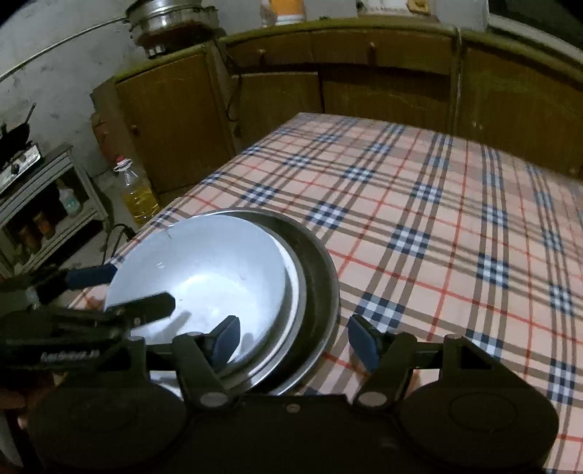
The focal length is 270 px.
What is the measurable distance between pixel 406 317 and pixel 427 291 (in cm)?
3.5

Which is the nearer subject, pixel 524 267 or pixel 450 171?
pixel 524 267

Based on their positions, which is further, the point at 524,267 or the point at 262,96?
the point at 262,96

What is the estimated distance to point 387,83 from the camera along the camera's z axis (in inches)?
22.13

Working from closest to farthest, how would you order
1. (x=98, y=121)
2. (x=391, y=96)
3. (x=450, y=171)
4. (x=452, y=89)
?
(x=450, y=171), (x=452, y=89), (x=391, y=96), (x=98, y=121)

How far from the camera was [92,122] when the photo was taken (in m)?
1.224

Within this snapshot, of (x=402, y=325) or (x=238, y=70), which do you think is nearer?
(x=402, y=325)

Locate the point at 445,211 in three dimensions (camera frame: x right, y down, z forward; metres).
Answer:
(0.187, -0.054, 0.294)

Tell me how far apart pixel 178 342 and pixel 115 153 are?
5.641 ft

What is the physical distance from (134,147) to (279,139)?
0.795m

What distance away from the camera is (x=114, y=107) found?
828mm

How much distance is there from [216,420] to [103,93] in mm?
1369

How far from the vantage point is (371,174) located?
0.364 meters

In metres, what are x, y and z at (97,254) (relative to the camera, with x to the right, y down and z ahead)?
(-0.912, -0.007, 1.043)

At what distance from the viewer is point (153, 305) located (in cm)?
15.8

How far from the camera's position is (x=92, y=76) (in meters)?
1.143

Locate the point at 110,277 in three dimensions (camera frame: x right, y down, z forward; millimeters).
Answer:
(-177, 21, 224)

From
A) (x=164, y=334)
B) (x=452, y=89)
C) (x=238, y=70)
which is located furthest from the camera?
(x=238, y=70)

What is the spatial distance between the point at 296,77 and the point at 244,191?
1.790 feet

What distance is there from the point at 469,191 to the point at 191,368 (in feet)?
1.274

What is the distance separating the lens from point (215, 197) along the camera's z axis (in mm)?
355

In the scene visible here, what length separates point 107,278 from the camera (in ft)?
0.724

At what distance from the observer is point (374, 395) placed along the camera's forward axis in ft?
0.192
